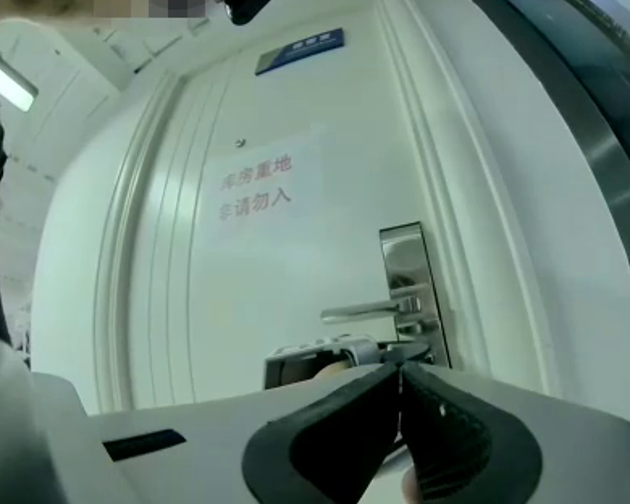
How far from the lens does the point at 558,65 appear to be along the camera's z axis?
231 mm

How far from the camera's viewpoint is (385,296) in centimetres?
36.7

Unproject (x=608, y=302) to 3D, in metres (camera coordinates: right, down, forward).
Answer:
(0.401, 0.080, 0.181)

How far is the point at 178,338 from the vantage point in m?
0.533

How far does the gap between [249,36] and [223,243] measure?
82.2 centimetres

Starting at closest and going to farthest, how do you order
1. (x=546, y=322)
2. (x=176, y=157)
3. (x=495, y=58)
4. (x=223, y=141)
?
(x=546, y=322) < (x=495, y=58) < (x=223, y=141) < (x=176, y=157)

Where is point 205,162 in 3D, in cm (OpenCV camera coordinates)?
(-30.2, -23.5, 65.2)

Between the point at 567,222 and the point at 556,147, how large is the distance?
146mm

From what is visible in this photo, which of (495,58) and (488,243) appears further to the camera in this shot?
(495,58)

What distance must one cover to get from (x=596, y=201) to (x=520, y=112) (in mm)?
218

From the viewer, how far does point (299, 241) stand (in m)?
0.458

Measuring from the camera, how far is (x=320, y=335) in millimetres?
395

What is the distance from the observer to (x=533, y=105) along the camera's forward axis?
0.295 m

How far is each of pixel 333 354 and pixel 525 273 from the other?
259 mm

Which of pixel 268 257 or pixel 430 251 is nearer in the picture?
pixel 430 251

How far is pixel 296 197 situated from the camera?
0.488 metres

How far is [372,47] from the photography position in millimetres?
545

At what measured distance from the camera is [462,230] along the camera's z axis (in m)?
0.301

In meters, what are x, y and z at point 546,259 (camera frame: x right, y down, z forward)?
(0.317, 0.013, 0.240)

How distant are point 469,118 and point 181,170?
74.1 centimetres

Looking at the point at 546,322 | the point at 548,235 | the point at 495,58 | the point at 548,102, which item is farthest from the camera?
the point at 495,58

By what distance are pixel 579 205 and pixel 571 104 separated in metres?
0.203

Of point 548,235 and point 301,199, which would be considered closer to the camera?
point 548,235
